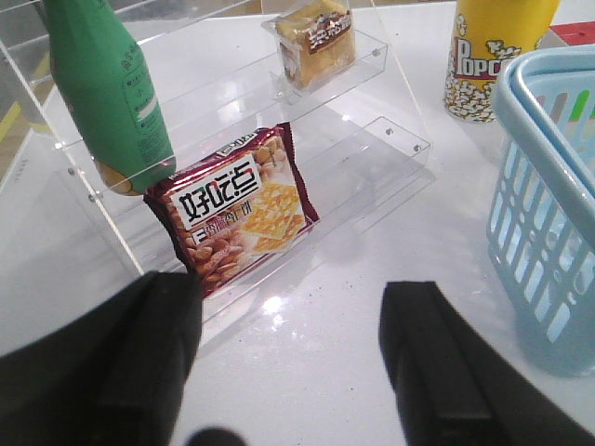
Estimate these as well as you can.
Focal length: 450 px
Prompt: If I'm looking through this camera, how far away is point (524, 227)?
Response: 14.6 inches

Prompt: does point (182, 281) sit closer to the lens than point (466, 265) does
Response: yes

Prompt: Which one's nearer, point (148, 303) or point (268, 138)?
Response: point (148, 303)

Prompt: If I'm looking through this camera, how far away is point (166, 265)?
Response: 18.6 inches

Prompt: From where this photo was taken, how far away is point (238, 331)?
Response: 16.4 inches

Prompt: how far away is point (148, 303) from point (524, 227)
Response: 13.6 inches

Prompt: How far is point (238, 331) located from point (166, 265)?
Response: 4.4 inches

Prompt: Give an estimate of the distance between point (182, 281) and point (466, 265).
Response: 15.7 inches

